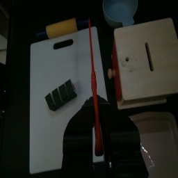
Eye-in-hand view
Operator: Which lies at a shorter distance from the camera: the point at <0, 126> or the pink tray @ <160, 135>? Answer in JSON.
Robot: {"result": "pink tray @ <160, 135>"}
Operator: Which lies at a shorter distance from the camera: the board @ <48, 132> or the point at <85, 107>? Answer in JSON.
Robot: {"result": "point at <85, 107>"}
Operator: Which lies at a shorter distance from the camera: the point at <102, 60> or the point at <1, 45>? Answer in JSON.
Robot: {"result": "point at <102, 60>"}
